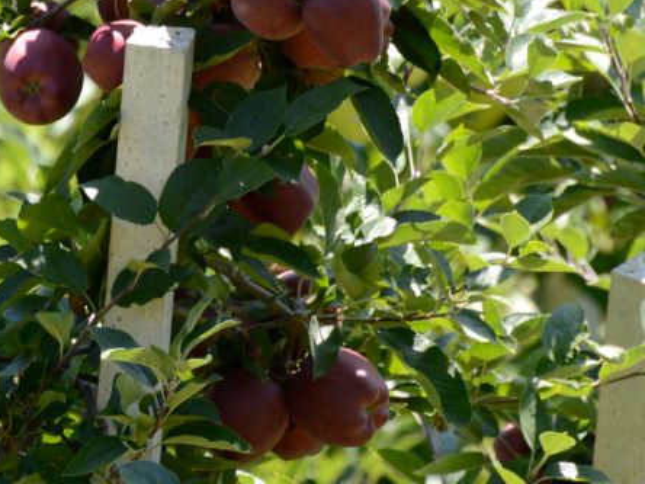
(1) Is the breadth of the dark red apple @ (x=339, y=400) smaller than 0.2 m?
(A) Yes (B) No
Solution: (A) Yes
(2) Give me the depth of the dark red apple @ (x=339, y=400).
(A) 5.3 m (B) 3.3 m (C) 1.2 m (D) 2.0 m
Solution: (D) 2.0 m
